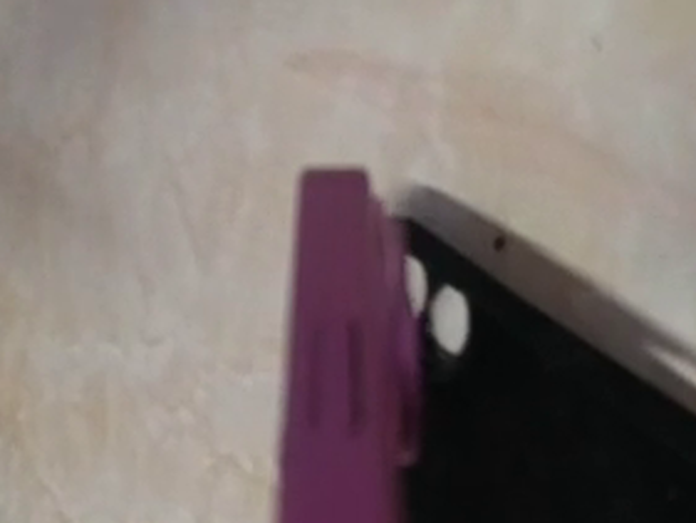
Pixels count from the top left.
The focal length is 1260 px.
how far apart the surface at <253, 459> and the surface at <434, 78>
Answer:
Just about 0.117m.
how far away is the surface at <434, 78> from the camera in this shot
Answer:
Somewhere near 0.278m.
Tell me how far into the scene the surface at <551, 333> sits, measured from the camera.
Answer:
That's 0.231m.
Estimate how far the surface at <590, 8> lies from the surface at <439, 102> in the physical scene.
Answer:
Around 0.048m, point to point.
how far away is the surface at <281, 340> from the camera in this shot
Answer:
It's about 0.326m away.
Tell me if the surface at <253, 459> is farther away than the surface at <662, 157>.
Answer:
yes
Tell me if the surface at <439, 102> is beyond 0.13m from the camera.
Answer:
yes
